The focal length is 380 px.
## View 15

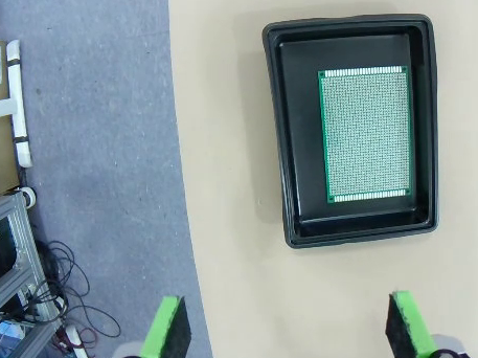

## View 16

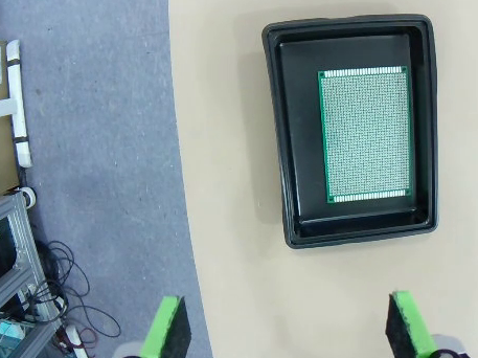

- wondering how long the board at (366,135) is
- About 11.8 cm.
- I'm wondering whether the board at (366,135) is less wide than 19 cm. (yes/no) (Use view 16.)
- Yes.
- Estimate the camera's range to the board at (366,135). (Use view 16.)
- Maybe 32.9 cm.
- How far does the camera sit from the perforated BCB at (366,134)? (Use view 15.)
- That's 32.9 cm.
